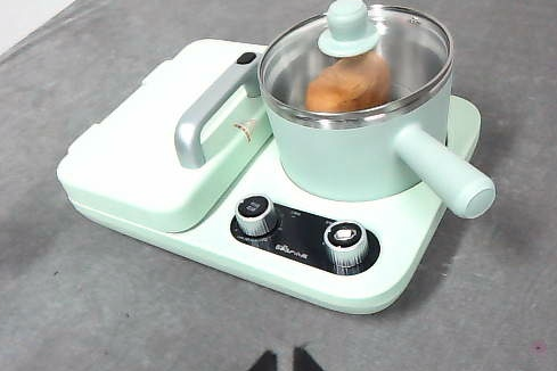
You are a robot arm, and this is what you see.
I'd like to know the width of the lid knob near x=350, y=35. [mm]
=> 40 mm
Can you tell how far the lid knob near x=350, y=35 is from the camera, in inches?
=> 15.5 in
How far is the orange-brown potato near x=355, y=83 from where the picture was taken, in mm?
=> 410 mm
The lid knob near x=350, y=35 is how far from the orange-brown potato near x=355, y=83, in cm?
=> 3.6 cm
